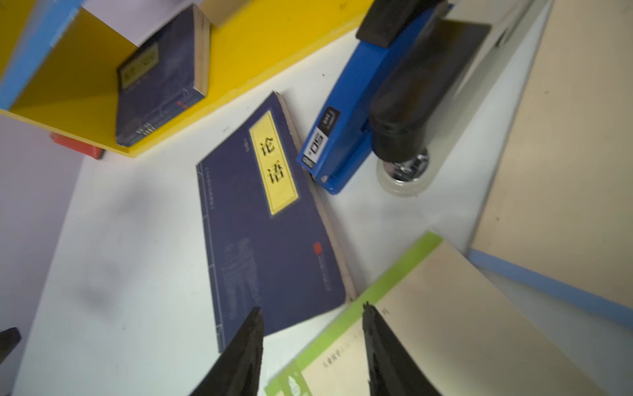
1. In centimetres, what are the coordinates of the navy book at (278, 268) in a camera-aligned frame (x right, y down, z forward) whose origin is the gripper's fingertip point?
[-2.6, 0.3, 7.5]
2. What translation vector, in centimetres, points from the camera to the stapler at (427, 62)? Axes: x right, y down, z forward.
[5.2, -5.4, 9.9]
